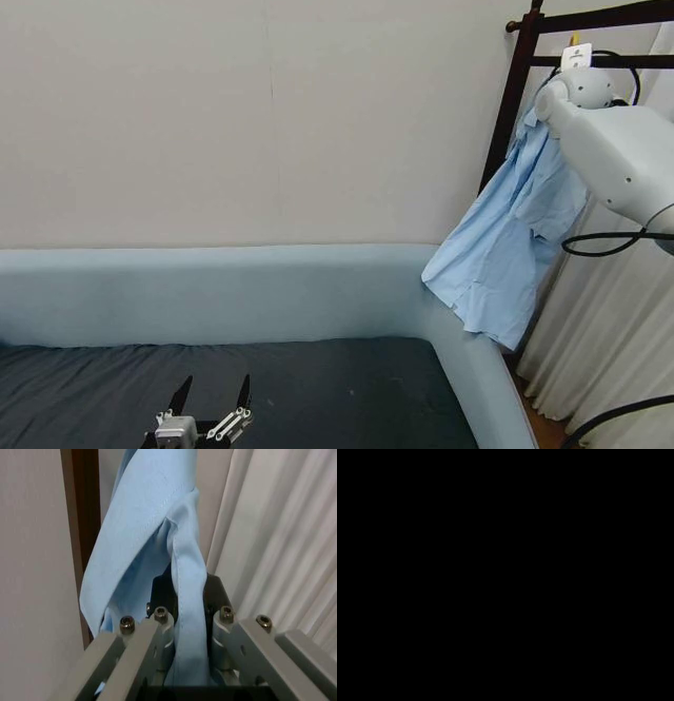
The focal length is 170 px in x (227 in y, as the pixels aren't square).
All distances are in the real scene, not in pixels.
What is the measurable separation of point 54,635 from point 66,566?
0.135 metres

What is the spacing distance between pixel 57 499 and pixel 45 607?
172mm

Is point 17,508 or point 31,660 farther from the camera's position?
point 31,660

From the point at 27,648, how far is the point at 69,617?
93 mm

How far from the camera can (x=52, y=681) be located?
16.93 inches

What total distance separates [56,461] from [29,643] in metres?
0.286

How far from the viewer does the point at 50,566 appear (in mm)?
331

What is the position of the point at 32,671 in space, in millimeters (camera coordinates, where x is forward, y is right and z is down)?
(387, -310, 166)

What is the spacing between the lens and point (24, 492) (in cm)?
27.1

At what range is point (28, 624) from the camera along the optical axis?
0.345 meters

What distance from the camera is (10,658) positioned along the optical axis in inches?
13.70

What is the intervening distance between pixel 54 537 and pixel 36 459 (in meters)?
0.100

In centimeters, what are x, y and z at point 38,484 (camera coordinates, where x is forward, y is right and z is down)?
(27.8, -21.1, -11.4)

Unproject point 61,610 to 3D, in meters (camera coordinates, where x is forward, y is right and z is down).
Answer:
(0.375, -0.234, 0.057)

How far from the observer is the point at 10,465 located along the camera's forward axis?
253 mm

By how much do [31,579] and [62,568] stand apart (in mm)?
53

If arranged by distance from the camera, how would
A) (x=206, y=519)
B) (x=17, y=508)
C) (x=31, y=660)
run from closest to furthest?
(x=17, y=508) → (x=31, y=660) → (x=206, y=519)

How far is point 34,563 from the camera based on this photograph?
0.314 m

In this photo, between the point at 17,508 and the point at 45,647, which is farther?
the point at 45,647

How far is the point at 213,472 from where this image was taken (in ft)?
1.827

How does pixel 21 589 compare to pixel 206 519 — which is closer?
pixel 21 589

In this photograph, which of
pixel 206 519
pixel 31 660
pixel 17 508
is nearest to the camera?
pixel 17 508

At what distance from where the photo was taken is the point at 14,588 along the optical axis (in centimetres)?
30.9
